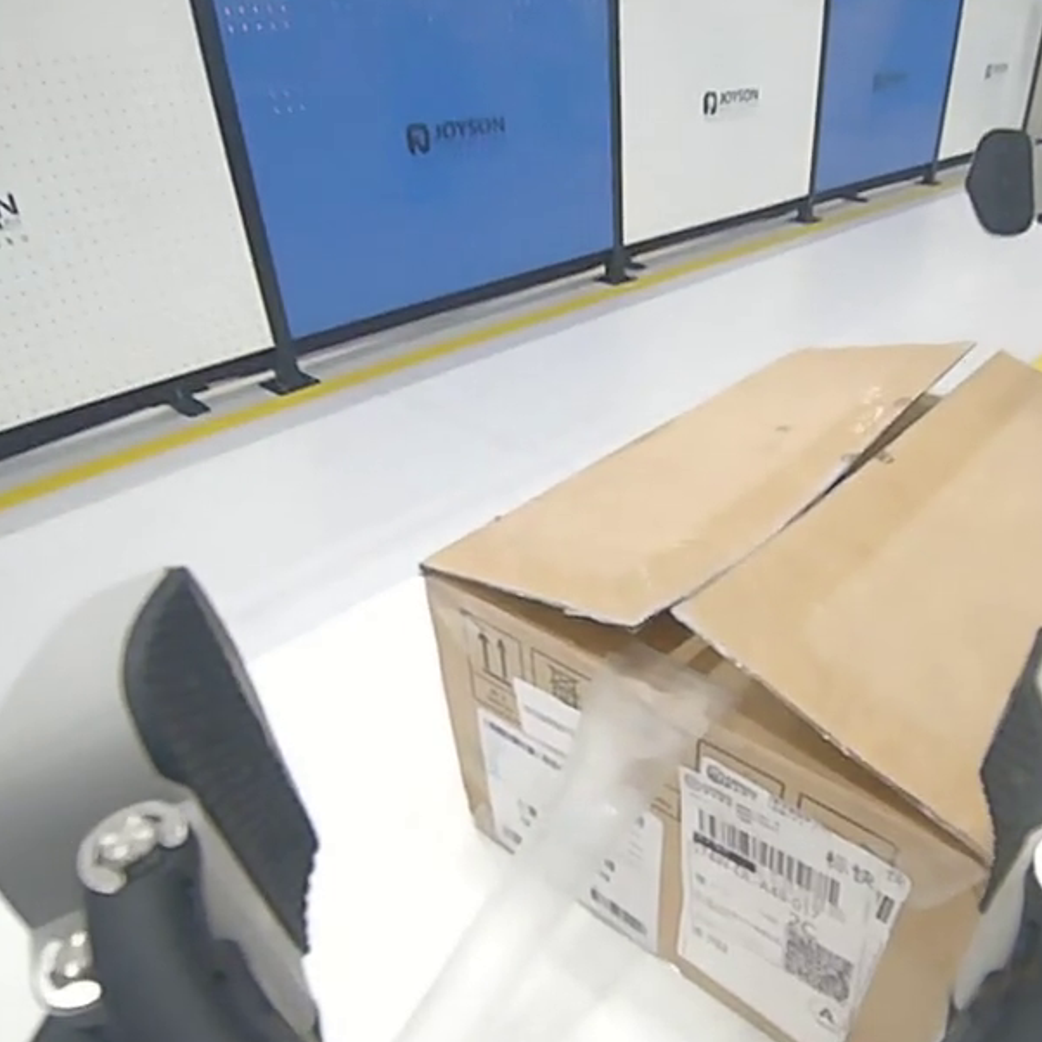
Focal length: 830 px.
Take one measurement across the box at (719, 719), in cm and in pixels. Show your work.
Actual size: about 33.1 cm
Edges: (620, 929), (898, 346)
Apparent size = sqrt((898 - 620)^2 + (929 - 346)^2) = 646 px
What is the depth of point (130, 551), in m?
1.821
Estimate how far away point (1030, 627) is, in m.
0.282
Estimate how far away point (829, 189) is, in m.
4.029
